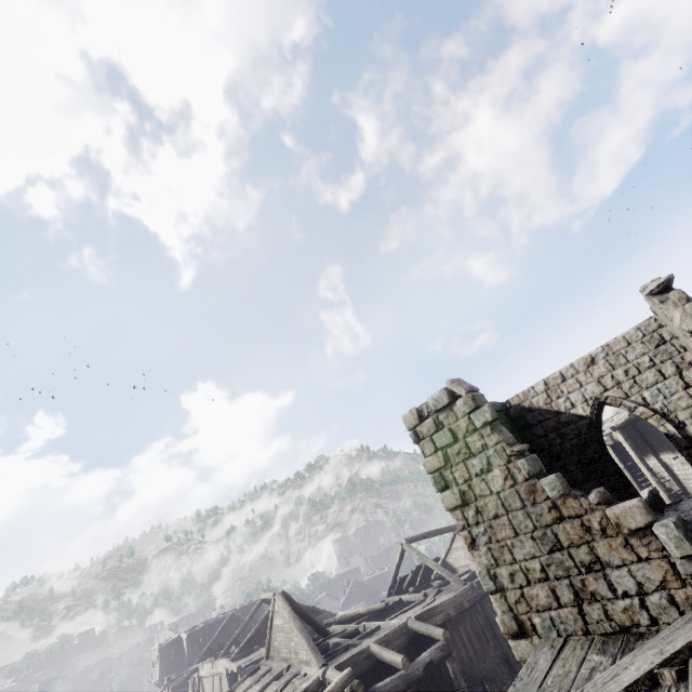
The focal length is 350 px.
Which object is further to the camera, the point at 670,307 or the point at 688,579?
the point at 670,307

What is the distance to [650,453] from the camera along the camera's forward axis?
70.3ft

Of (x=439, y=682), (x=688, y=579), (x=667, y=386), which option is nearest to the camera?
(x=688, y=579)

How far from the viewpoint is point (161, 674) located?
1468 inches

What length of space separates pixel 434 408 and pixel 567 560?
12.1 ft

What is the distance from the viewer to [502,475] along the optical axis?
23.6 ft

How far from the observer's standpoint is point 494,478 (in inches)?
288

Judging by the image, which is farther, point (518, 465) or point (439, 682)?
point (439, 682)

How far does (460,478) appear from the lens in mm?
7863

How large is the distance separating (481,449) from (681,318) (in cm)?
454

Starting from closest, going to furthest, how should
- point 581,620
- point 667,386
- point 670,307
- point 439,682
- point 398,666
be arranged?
point 581,620 < point 670,307 < point 667,386 < point 398,666 < point 439,682

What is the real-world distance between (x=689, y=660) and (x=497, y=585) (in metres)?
3.15

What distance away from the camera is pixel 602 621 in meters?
5.84

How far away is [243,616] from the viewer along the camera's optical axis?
123ft

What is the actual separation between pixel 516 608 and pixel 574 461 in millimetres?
5919

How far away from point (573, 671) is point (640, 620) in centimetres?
140

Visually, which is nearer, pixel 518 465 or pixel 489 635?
pixel 518 465

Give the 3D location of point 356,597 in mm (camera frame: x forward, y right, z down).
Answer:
(53656, 1593, 38985)

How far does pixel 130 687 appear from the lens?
69.8m

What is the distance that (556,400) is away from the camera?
11500 millimetres

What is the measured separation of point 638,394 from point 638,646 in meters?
7.05

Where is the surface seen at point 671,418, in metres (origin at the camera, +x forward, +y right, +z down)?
(9.45, 8.91, 1.99)

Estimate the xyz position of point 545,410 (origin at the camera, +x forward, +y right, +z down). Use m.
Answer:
(11.71, 6.75, 2.18)
